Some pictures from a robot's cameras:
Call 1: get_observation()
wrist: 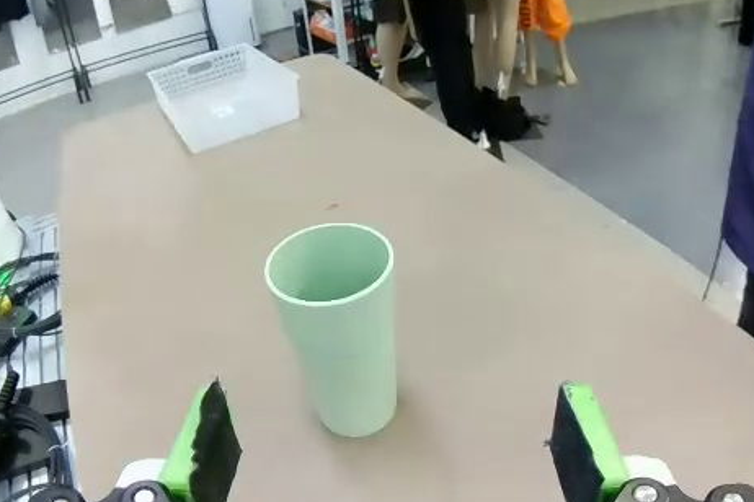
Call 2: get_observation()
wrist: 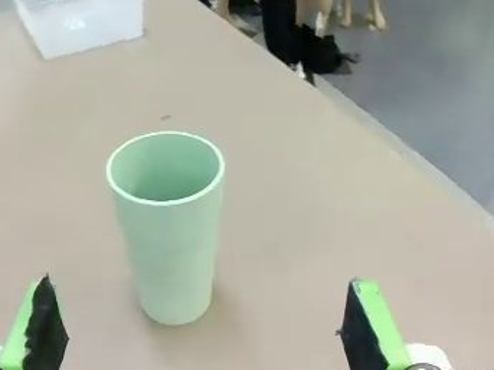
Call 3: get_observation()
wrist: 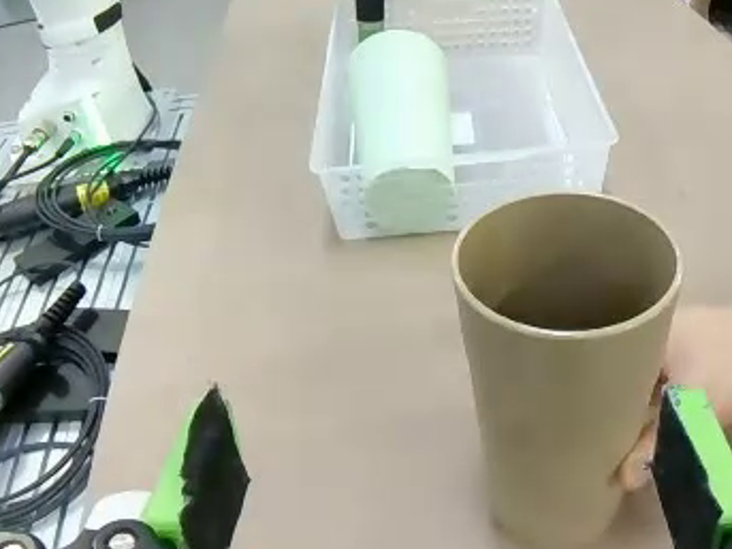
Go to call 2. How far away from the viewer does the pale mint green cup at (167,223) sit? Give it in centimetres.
Around 36.1 cm.
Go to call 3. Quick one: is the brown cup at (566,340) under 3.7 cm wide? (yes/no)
No.
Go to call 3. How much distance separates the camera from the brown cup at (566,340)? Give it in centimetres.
Around 25.0 cm.
